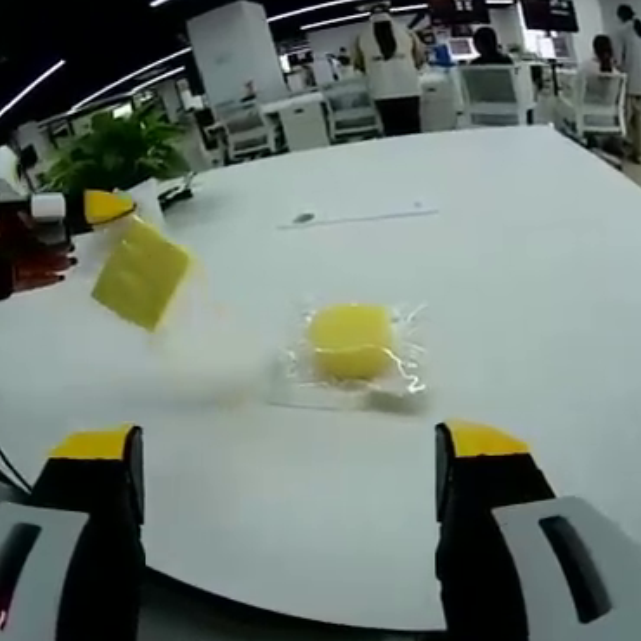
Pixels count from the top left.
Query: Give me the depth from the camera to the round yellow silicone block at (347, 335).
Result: 32.8 cm.
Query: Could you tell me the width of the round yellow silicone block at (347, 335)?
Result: 7.7 cm.
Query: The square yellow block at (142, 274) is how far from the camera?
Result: 31.1 cm.
